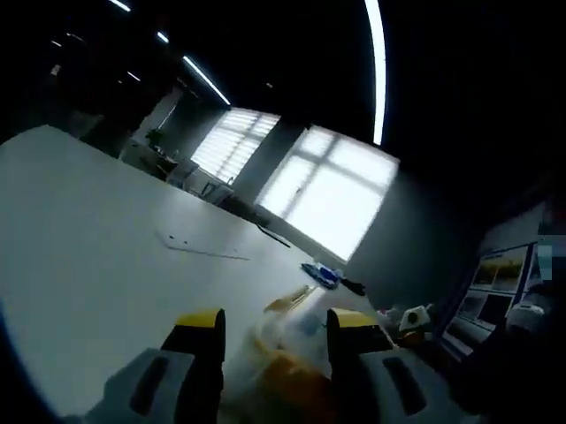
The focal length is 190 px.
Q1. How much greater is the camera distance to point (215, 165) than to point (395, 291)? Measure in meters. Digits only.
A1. 1.79

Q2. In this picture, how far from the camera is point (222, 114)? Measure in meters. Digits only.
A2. 4.24

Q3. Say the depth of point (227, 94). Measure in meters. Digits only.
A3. 3.86

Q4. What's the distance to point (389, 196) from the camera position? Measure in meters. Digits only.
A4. 2.33

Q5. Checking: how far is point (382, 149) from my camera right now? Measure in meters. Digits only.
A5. 2.51

